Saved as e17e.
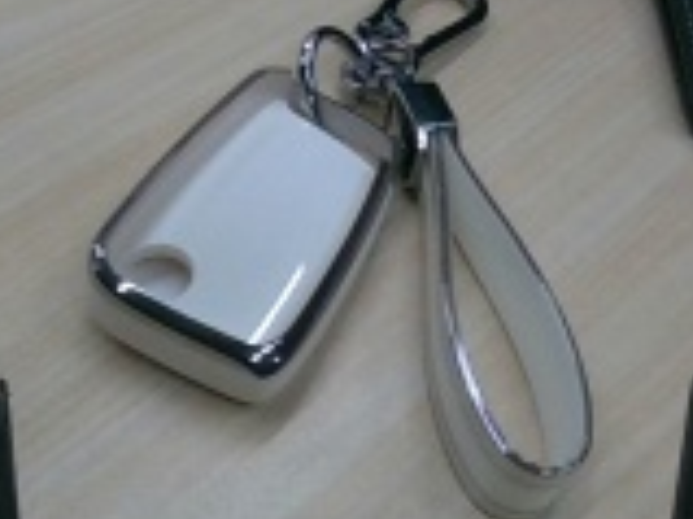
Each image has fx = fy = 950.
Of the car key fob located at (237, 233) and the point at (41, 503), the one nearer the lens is the point at (41, 503).
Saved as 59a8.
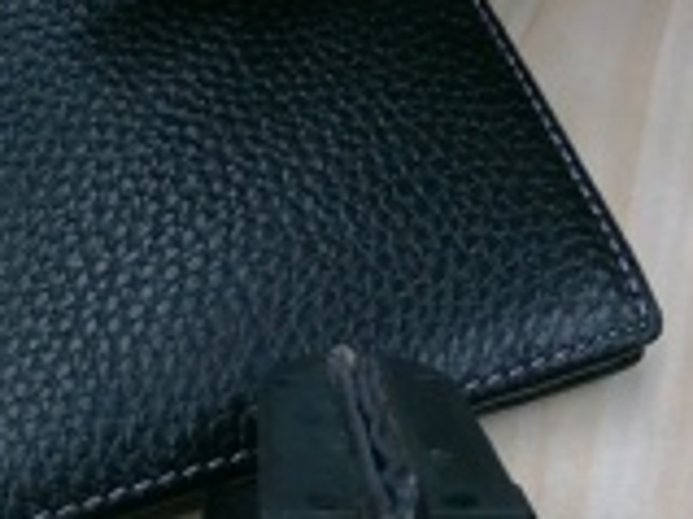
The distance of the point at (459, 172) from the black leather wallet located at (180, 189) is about 3.6 cm.
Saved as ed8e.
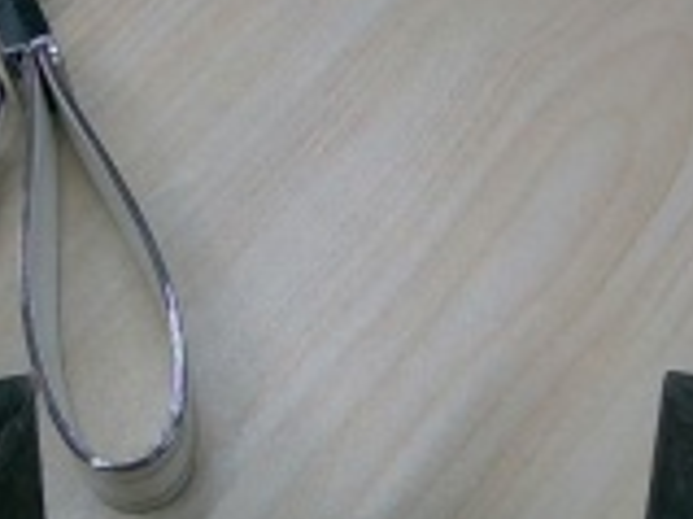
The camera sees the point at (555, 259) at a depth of 15.3 cm.
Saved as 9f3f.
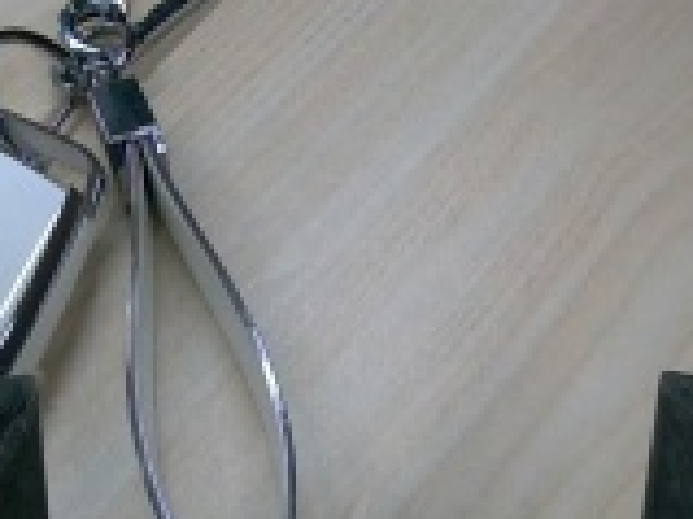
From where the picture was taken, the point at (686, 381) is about 9.4 cm away.
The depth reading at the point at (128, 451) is 13.8 cm.
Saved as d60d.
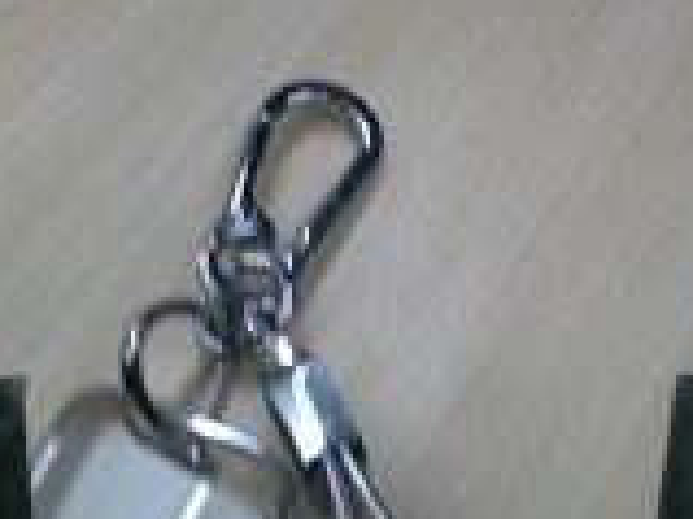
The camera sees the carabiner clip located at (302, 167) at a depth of 16.4 cm.
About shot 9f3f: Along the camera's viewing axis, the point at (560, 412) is 14.5 cm out.
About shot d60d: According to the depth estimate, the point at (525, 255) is 15.5 cm from the camera.
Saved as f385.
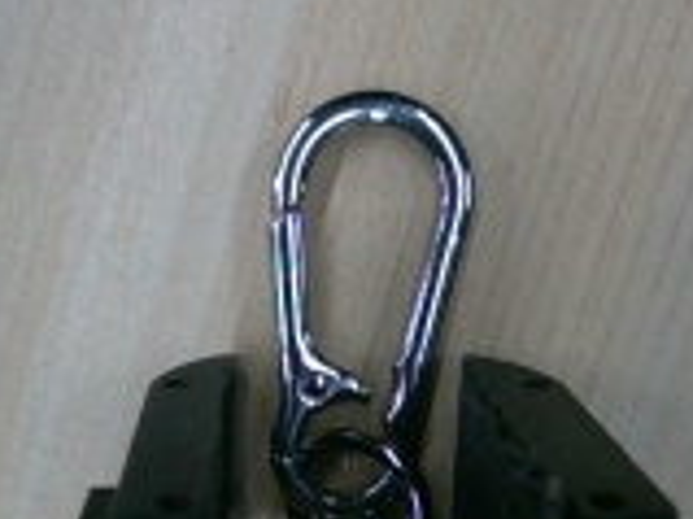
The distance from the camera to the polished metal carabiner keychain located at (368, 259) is 10.9 cm.
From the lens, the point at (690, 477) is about 10.9 cm away.
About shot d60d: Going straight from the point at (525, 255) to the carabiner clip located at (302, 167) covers 4.0 cm.
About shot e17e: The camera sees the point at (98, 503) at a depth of 14.3 cm.
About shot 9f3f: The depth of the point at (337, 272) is 15.7 cm.
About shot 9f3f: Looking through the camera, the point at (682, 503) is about 9.0 cm away.
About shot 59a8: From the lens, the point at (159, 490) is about 10.1 cm away.
